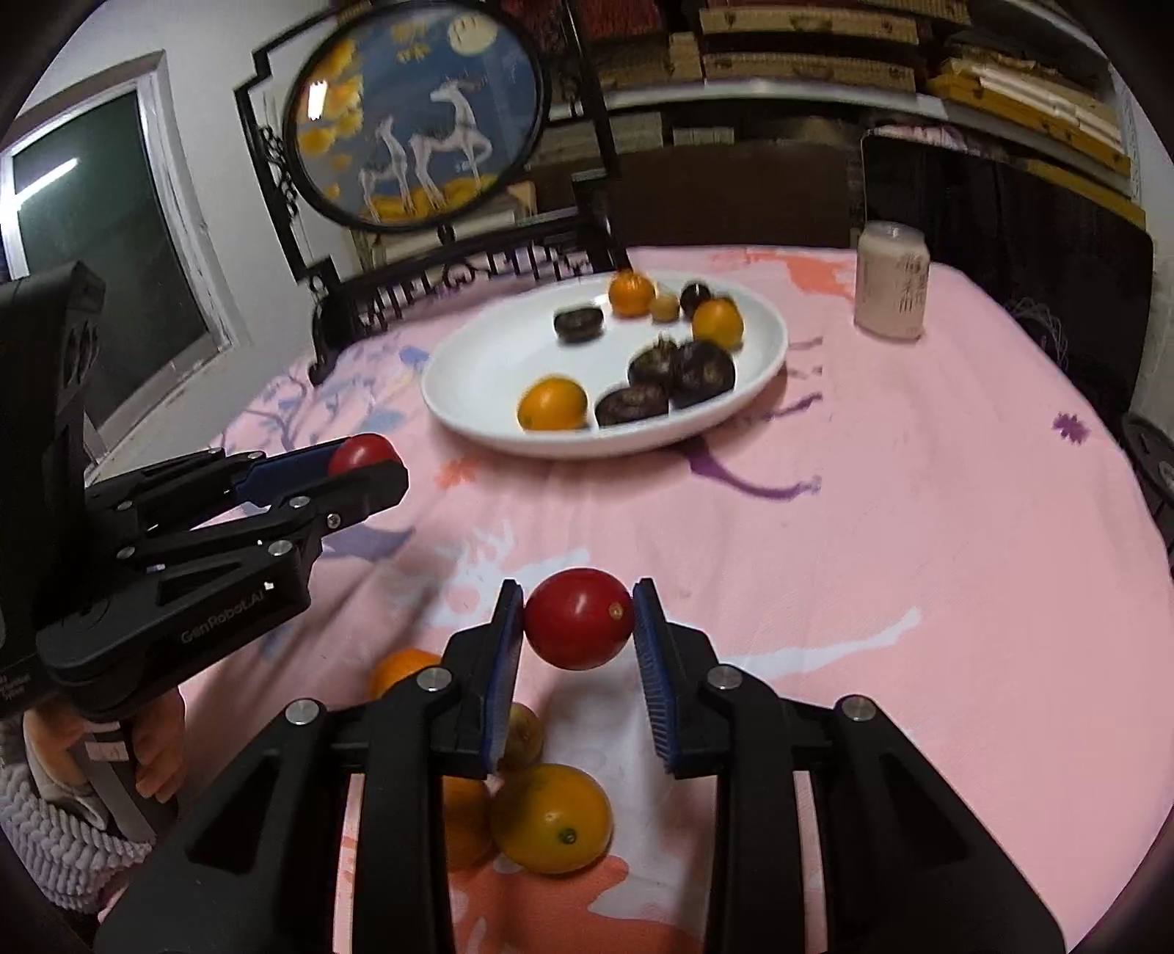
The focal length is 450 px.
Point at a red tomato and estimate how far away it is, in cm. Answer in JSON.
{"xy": [579, 618], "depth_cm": 10.7}
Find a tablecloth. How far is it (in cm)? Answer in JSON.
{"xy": [916, 514], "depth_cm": 16.9}
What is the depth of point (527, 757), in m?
0.128
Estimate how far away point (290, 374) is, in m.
0.498
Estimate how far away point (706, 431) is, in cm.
24.5
